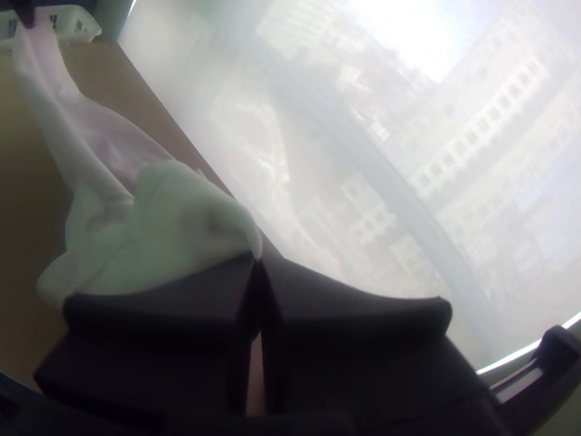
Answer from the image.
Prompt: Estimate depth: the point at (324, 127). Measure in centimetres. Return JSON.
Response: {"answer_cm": 64.3}

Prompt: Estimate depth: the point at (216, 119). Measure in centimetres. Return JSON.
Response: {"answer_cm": 79.4}

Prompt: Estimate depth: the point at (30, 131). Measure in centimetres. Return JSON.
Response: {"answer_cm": 32.6}

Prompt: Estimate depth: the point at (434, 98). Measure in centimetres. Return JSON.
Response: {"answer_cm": 47.5}

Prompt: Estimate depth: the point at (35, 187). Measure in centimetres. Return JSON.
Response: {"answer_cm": 29.3}

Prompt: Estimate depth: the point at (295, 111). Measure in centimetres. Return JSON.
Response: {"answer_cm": 66.3}

